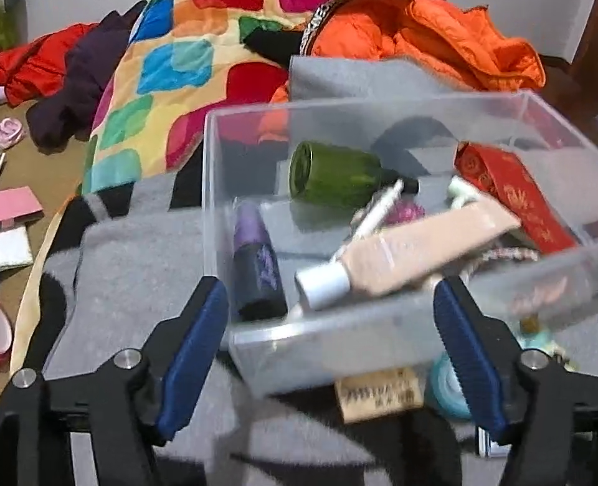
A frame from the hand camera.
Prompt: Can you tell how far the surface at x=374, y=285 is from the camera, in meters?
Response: 0.197 meters.

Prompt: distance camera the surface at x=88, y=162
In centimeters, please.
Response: 49.2 centimeters.

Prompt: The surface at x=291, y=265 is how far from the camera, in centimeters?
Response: 24.1 centimeters.

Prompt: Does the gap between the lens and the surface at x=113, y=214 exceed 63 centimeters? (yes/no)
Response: No.

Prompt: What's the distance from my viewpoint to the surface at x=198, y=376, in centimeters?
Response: 8.7 centimeters.

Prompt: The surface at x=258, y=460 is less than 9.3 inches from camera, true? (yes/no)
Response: Yes.

